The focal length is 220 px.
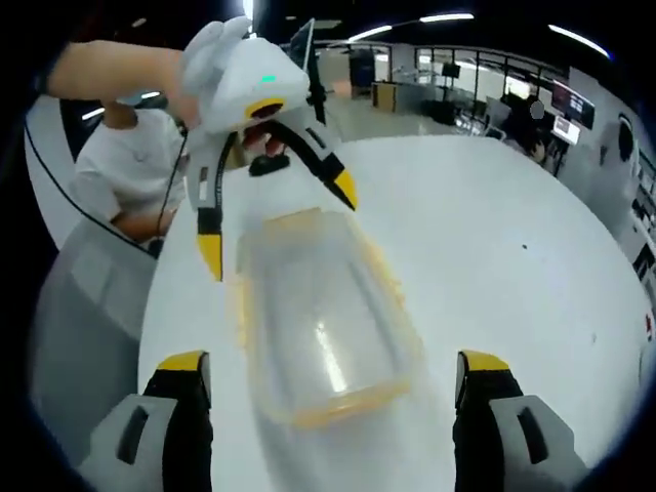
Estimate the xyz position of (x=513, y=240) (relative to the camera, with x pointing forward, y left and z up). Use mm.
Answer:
(262, -293, 21)

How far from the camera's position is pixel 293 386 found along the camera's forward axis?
16.8cm

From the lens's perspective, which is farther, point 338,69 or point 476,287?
point 338,69

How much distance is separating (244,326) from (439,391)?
207 mm

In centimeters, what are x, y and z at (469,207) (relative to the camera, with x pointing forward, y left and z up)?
(32.3, -24.4, 8.1)

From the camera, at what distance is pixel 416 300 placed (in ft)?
0.715

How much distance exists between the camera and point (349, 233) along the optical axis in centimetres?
29.9

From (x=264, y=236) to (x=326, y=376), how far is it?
0.704 feet

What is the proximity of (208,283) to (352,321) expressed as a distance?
19.4 centimetres

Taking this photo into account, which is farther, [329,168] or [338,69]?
[338,69]

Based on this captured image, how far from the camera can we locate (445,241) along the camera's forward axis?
274mm

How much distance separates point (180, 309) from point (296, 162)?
16.16 inches

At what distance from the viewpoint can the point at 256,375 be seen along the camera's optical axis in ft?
0.578

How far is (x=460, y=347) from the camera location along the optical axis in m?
0.174

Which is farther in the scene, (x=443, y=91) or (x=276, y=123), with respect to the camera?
(x=443, y=91)

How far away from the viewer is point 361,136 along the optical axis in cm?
264.8

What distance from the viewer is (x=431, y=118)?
140.98 inches
